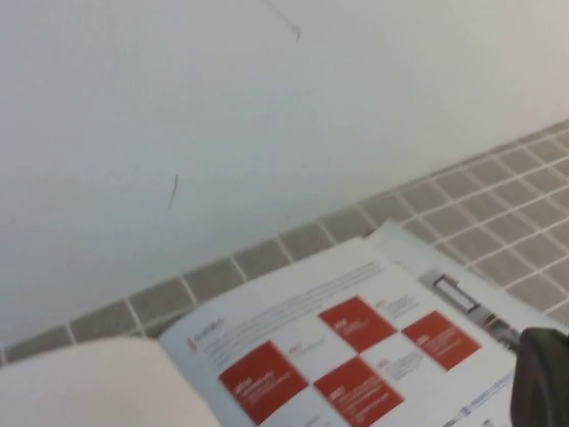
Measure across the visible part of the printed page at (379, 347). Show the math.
Real size ≈ 28.7 cm
Endpoints: (163, 347), (502, 347)
Size in pixels = 502 − 163 = 339 px
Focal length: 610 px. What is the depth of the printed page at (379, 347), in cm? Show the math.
Distance = focal length × real size / size in pixels = 610 × 28.7 / 339 = 51.6 cm
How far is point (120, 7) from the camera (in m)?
0.409
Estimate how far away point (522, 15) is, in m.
0.672
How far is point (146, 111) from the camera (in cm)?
46.2
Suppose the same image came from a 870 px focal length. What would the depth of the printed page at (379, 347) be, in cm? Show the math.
Distance = focal length × real size / size in pixels = 870 × 28.7 / 339 = 73.7 cm
